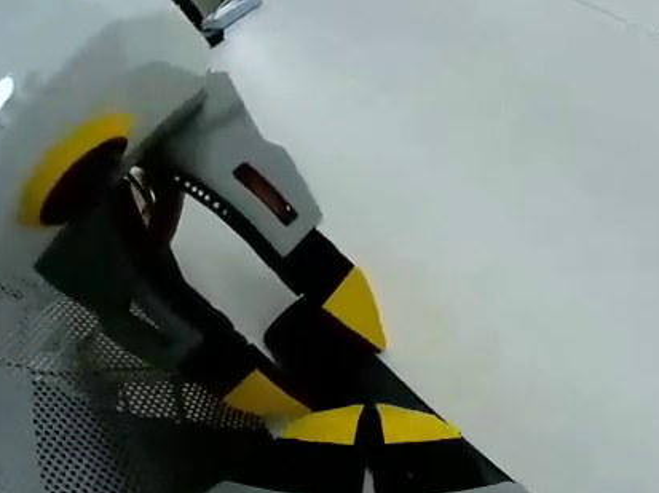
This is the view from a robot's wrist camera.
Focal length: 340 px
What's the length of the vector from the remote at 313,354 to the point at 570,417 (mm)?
127
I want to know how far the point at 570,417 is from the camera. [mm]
109
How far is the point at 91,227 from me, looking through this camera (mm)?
86
